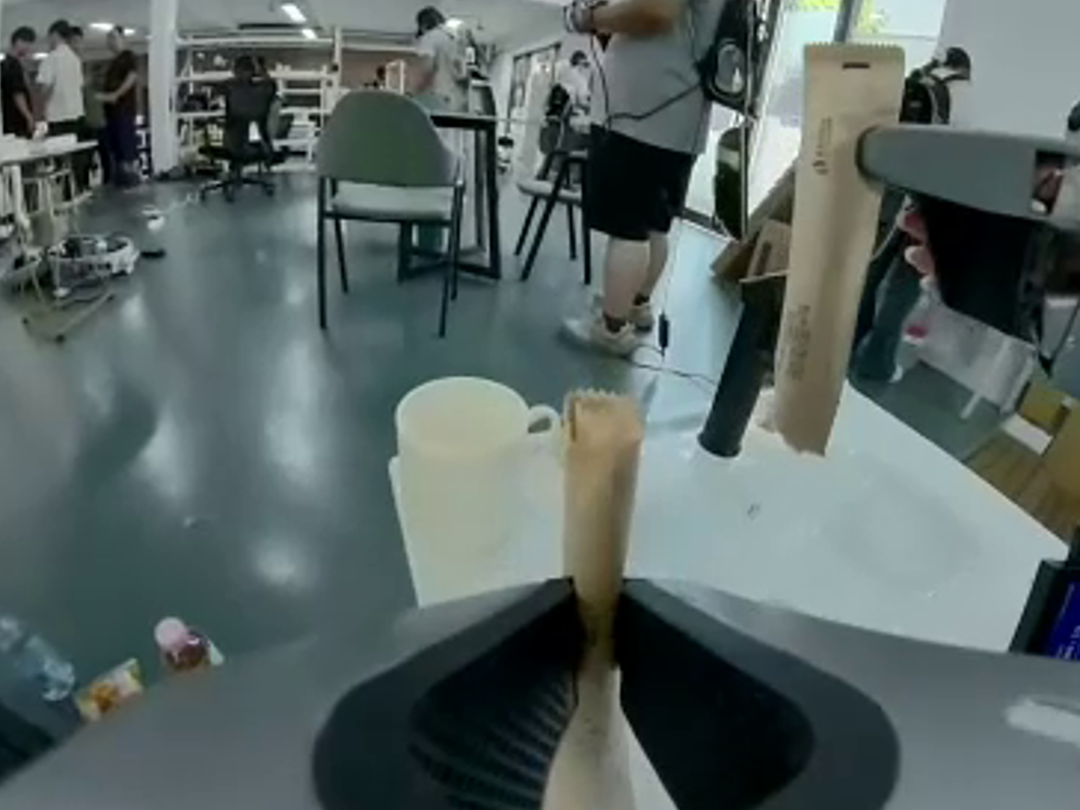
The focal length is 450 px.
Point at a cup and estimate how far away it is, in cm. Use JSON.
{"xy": [467, 434], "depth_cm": 26.7}
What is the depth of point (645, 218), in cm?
146.8
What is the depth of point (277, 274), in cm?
183.7
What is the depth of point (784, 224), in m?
2.498
